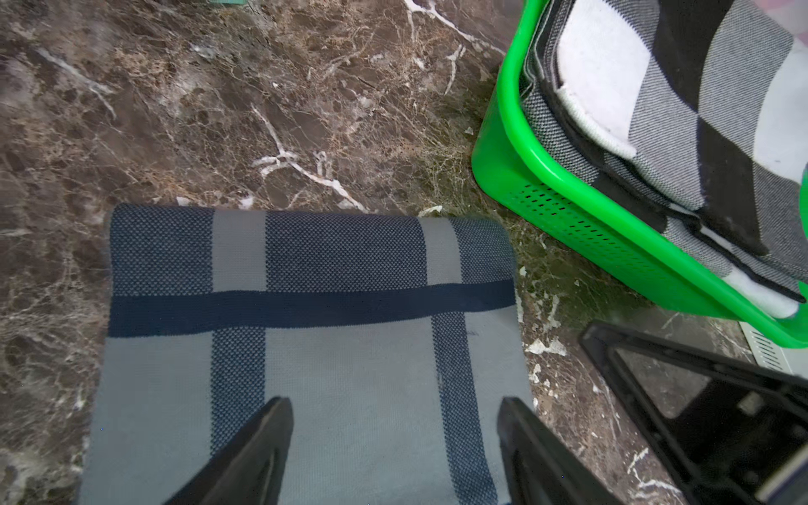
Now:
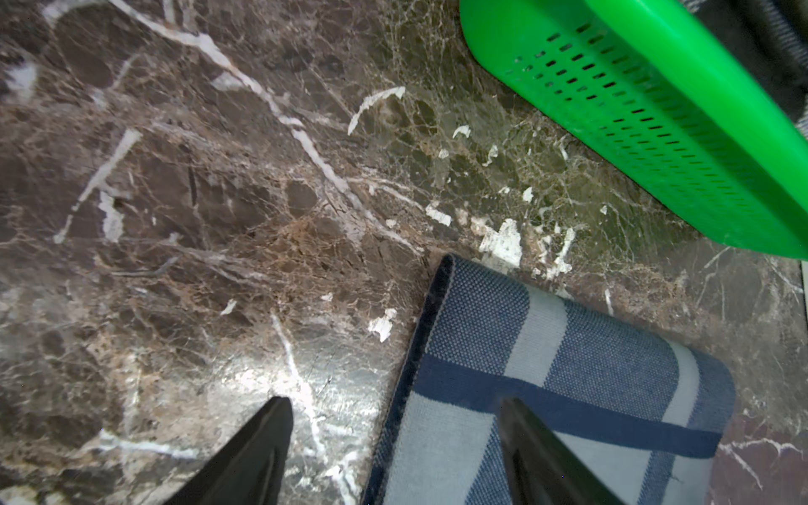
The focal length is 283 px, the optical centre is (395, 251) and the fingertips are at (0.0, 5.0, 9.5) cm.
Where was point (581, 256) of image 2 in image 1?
[566, 315]
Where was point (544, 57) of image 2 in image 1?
[524, 194]
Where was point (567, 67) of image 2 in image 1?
[537, 199]
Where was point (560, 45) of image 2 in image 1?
[532, 189]
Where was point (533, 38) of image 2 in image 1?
[516, 184]
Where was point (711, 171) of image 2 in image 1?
[634, 256]
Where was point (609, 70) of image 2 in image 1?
[559, 202]
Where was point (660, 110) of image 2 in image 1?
[592, 222]
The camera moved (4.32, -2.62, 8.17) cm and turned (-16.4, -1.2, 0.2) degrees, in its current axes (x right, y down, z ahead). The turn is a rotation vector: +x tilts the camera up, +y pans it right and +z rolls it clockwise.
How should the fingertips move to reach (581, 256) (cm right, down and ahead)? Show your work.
Same point in image 1: (566, 315)
Lens distortion: small, but non-square pixels can throw off triangulation
Depth by eye ≈ 20.9 cm
Right of the camera = (x - centre x) · depth / focal length = (581 - 395) · 20.9 / 283 = 13.7 cm
Down from the camera = (y - centre y) · depth / focal length = (256 - 251) · 20.9 / 283 = 0.4 cm
From the fingertips = (right, down, depth) - fingertips = (13.7, 0.4, 20.9) - (0.0, 5.0, 9.5) = (13.7, -4.6, 11.4) cm
If I closed now, would that point be between the fingertips? no
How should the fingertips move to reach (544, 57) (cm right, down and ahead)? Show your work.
Same point in image 1: (524, 194)
Lens distortion: small, but non-square pixels can throw off triangulation
Depth by eye ≈ 13.4 cm
Right of the camera ≈ 7.1 cm
Down from the camera ≈ -8.6 cm
From the fingertips = (right, down, depth) - fingertips = (7.1, -8.6, 13.4) - (0.0, 5.0, 9.5) = (7.1, -13.6, 3.9) cm
If I closed now, would that point be between the fingertips? no
